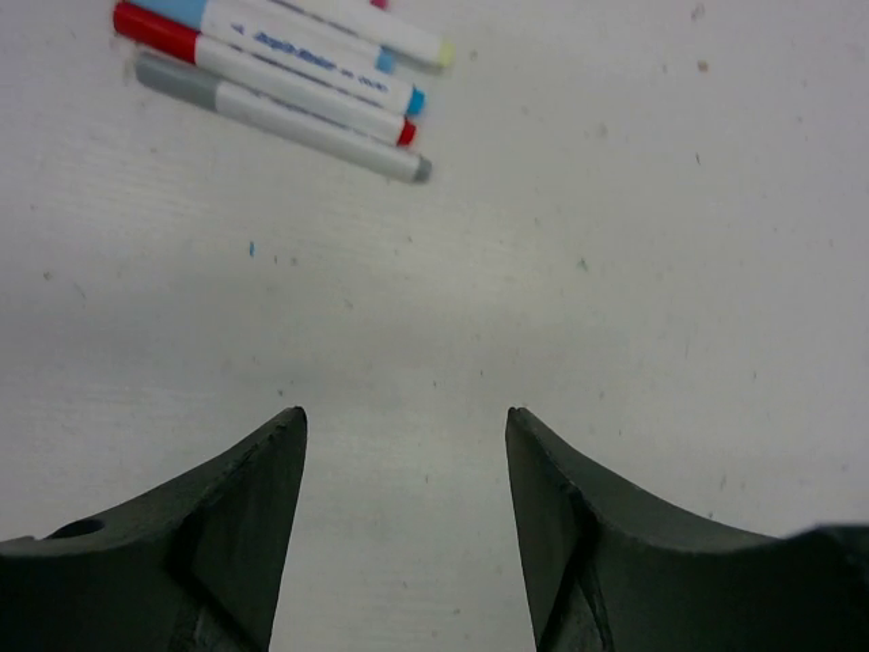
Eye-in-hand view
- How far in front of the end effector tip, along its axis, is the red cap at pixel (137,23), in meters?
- I'd say 0.140 meters.
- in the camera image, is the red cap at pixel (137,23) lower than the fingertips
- No.
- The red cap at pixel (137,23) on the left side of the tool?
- yes
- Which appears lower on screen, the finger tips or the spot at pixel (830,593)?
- In the photo, the spot at pixel (830,593) appears lower than the finger tips.
